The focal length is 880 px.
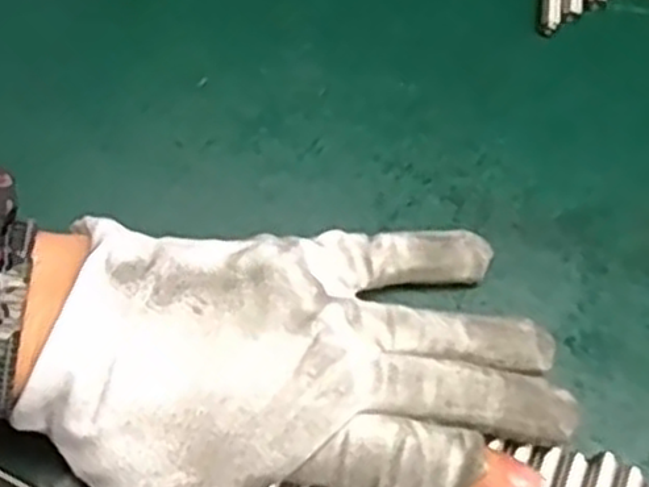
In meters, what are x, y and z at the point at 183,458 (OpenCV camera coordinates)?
(-0.039, 0.059, 0.242)

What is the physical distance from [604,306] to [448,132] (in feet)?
0.27

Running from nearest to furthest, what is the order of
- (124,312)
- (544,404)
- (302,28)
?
(124,312) < (544,404) < (302,28)

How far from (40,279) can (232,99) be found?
124 mm

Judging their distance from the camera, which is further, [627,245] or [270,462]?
[627,245]

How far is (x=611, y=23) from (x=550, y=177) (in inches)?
3.05

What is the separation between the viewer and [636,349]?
11.92 inches

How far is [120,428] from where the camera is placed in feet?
0.78

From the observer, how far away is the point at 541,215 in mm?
319

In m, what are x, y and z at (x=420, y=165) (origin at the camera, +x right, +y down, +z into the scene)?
(0.035, -0.029, 0.327)

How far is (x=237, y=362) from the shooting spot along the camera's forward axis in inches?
9.88

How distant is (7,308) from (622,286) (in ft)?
0.66

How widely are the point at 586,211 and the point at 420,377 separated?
9.8cm

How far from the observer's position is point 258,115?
0.33 m

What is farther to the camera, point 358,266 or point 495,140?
point 495,140

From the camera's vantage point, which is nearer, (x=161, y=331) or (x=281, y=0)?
(x=161, y=331)

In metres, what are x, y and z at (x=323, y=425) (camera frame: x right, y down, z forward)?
(-0.001, 0.051, 0.254)

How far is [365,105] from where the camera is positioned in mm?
338

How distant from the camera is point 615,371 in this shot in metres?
0.30

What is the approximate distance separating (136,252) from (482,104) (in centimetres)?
15.1

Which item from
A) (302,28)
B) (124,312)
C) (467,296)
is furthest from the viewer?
(302,28)

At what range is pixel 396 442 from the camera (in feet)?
0.84

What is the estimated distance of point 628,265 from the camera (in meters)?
0.32
